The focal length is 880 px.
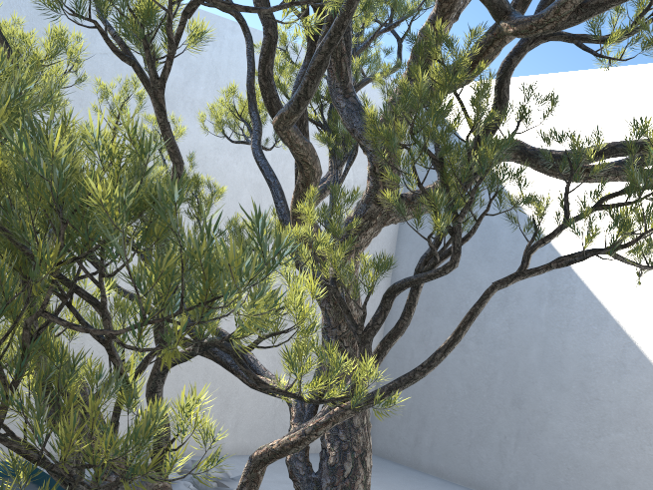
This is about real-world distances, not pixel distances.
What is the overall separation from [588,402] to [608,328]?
18.0 inches

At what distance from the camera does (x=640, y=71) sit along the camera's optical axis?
213 inches

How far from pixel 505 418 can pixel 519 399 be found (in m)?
0.16

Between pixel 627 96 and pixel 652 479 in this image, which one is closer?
pixel 652 479

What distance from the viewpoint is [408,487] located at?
5.61 m

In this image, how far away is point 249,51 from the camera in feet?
8.72

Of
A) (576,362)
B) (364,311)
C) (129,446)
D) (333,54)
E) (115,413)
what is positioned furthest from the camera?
(576,362)

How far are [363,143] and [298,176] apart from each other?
231 millimetres

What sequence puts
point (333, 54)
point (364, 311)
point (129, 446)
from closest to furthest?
point (129, 446), point (364, 311), point (333, 54)

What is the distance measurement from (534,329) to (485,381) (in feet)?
1.66

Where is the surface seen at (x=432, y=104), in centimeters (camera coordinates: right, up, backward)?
(20, 26, -170)

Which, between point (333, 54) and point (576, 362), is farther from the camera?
point (576, 362)

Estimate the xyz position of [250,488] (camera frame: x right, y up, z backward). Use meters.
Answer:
(-0.18, -0.57, -2.01)

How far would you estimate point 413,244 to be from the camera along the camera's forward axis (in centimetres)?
653

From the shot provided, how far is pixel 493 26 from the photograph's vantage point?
1.90m

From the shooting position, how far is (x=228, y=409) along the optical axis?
571 centimetres

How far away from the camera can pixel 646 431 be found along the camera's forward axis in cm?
506

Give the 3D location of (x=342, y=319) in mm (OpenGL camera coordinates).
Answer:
(43, -203, -2386)

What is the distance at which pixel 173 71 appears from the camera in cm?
528

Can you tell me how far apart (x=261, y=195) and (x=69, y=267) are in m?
4.98

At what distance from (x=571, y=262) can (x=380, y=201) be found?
629 mm

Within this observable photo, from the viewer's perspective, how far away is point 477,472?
5.85m
